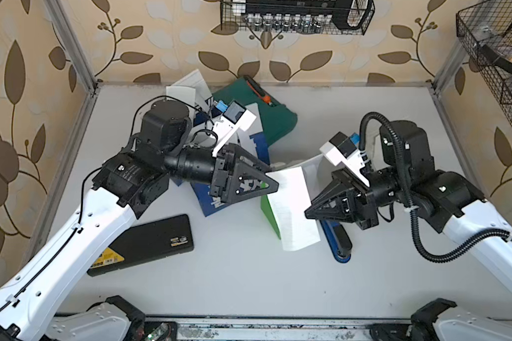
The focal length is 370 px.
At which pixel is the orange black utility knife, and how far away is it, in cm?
(249, 81), 110.2 cm
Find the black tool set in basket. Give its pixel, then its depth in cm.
(349, 4), 84.9 cm
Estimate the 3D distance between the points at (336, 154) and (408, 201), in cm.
12.3
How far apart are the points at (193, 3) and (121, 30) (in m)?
0.253
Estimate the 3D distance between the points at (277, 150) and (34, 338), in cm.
77.0
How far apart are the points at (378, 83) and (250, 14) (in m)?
0.602
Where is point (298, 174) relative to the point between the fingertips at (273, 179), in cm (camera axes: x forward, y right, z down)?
-0.1, 4.1, -0.7
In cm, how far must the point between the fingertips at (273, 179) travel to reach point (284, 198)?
4.2
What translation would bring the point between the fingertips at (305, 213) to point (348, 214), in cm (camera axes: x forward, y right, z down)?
-1.0, 6.8, -0.2
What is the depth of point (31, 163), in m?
0.946
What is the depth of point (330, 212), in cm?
61.2
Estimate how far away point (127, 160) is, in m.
0.521
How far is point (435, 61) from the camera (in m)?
1.179
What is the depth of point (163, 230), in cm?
90.1
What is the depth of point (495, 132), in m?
1.008
